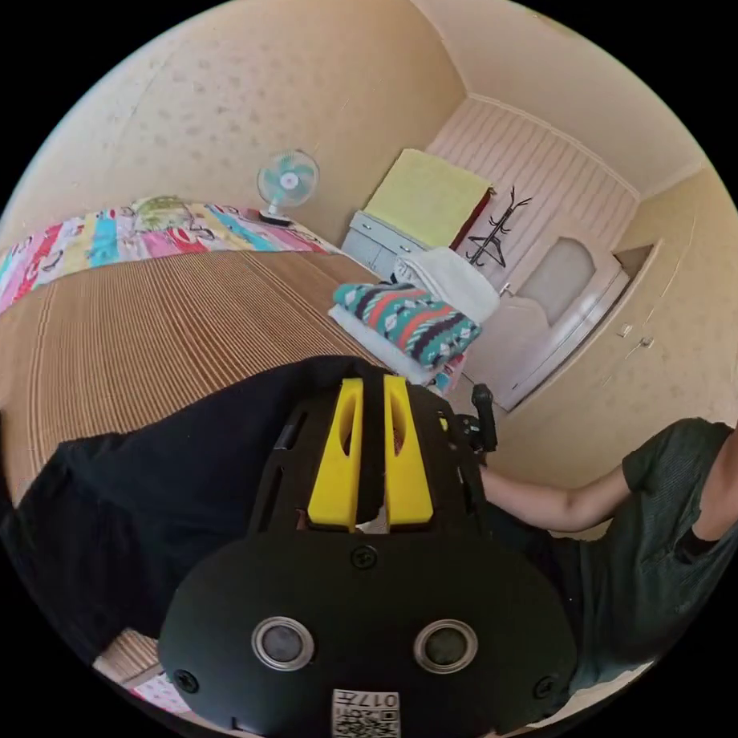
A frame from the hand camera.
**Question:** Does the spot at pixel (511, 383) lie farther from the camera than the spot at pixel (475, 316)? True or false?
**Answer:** True

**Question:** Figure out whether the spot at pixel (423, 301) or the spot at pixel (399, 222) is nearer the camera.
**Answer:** The spot at pixel (423, 301)

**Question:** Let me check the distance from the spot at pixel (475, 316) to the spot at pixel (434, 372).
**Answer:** 0.295 m

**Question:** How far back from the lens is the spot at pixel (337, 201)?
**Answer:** 1.906 m

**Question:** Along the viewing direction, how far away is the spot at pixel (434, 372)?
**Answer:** 0.707 m

